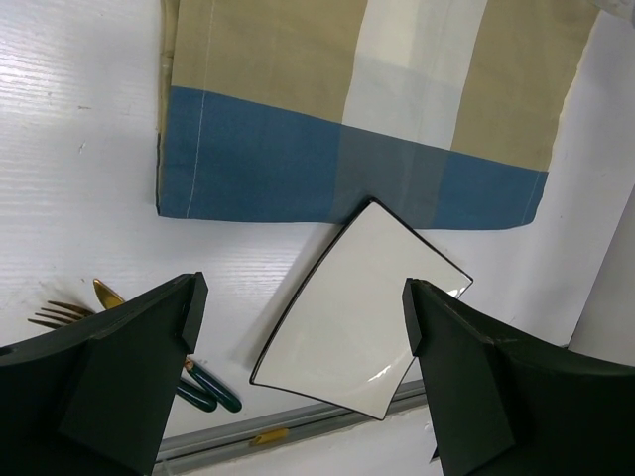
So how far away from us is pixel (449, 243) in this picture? 47.6 centimeters.
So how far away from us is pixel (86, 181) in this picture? 26.9 centimeters.
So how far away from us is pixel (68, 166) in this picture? 26.1 centimeters.
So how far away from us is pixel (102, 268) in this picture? 29.4 centimeters.
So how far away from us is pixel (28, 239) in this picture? 26.4 centimeters.
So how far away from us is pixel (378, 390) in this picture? 47.8 centimeters.
